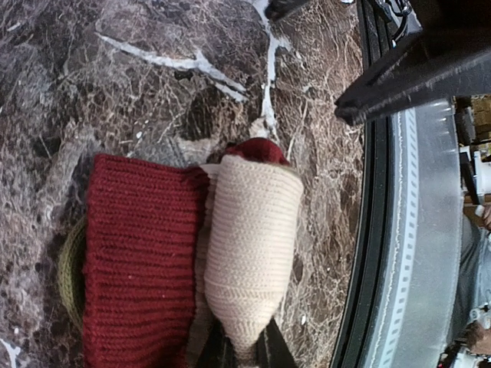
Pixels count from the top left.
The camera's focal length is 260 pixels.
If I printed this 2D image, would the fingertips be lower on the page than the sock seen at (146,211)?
yes

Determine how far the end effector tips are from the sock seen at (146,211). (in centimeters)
5.5

